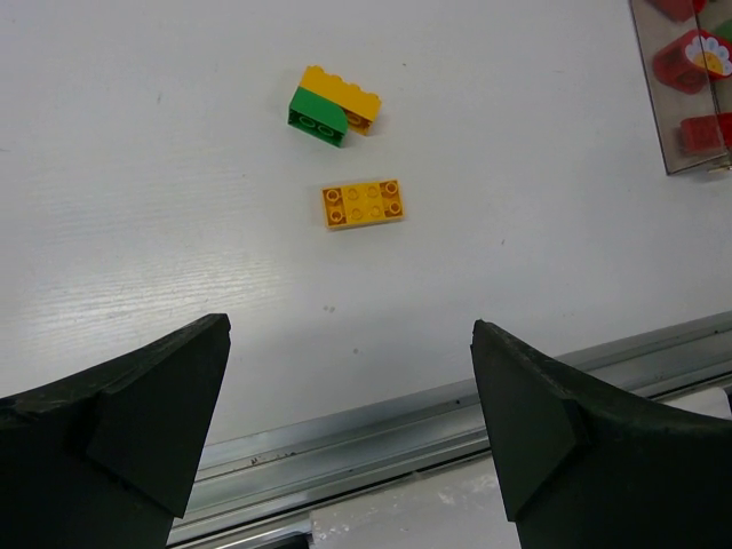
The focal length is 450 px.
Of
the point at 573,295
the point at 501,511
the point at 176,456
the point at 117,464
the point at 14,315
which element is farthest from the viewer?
the point at 573,295

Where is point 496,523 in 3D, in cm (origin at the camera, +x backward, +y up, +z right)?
(-37.4, -20.5, 11.0)

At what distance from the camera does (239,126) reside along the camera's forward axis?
35.9 cm

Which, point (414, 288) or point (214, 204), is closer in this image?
point (214, 204)

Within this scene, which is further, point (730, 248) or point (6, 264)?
point (730, 248)

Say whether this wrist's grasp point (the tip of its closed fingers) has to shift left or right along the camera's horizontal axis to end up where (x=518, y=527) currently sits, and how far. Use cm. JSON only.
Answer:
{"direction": "right", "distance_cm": 4.2}

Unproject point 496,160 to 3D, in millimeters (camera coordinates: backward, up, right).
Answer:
(-403, 106, 118)

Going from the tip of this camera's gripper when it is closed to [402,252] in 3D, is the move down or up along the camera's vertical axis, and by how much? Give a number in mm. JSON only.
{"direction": "up", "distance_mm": 39}

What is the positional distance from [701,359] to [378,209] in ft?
1.198

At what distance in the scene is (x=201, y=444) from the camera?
0.128m

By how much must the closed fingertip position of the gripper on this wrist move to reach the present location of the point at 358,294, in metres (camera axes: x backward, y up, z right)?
(-0.219, 0.004, 0.000)

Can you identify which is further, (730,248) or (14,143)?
(730,248)

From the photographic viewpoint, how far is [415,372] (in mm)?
374

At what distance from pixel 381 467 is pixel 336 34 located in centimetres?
36.7

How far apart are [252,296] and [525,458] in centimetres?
28.2

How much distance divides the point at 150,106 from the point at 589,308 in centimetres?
41.2

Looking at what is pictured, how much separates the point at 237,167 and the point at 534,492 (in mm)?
325

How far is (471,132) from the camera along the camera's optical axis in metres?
0.400

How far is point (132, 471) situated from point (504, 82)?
0.426 m

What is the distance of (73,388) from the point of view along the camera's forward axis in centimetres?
8.4

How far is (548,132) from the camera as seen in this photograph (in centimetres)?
41.6

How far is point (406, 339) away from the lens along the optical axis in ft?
1.228

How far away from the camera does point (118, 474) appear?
3.34 inches

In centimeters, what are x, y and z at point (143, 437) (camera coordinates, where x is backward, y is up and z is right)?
(-9.4, -3.3, -4.7)

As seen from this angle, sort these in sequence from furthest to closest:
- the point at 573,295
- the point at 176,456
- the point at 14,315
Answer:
the point at 573,295 > the point at 14,315 > the point at 176,456

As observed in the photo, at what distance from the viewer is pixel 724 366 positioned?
1.478ft

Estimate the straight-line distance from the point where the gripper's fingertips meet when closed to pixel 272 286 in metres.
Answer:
0.217
